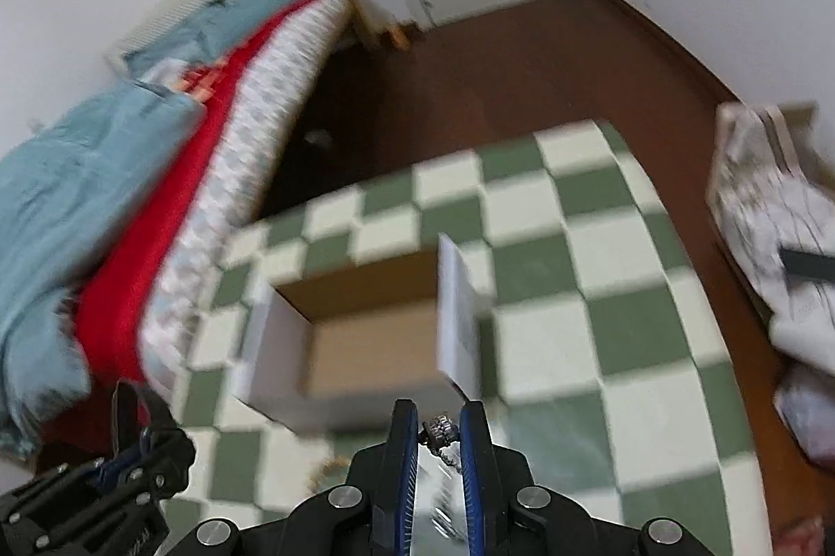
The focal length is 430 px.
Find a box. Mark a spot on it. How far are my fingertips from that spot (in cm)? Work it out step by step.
Where the fingertips would meet: pixel (441, 421), depth ≈ 12.9 cm
Box: pixel (341, 344), depth ≈ 39.8 cm
Ahead = object depth - fingertip depth = 39.8 - 12.9 = 26.9 cm
Right of the fingertips ≈ -9.1 cm
Down from the fingertips ≈ 0.2 cm
Total distance = √(ahead² + right² + down²) = √(26.9² + (-9.1)² + 0.2²) = 28.4 cm
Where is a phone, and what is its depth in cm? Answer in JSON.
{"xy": [802, 265], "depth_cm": 48.0}
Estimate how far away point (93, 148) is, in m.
0.752
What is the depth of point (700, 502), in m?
0.223
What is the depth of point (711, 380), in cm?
26.4
